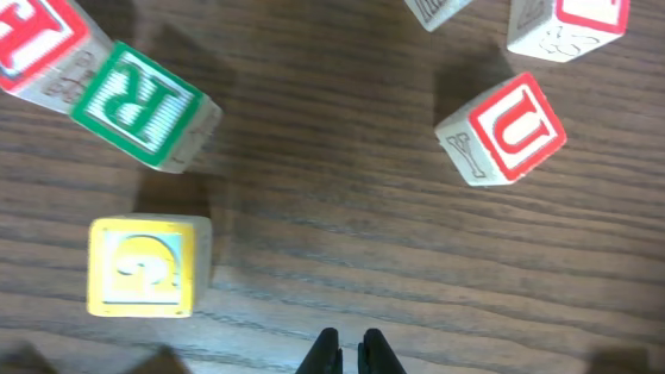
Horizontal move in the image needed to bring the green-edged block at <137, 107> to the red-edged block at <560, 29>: right.
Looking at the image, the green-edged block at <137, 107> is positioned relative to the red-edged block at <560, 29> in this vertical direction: down.
